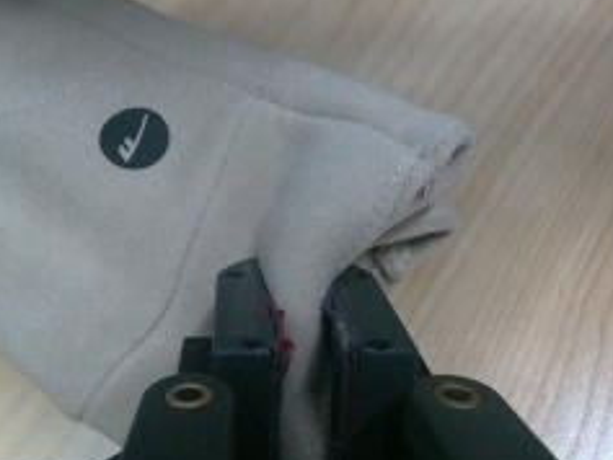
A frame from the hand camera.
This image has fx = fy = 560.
the round dark logo - width = 0.017 m
Euclidean distance the glove @ 78,153 to the round dark logo @ 133,140 = 0.014 m
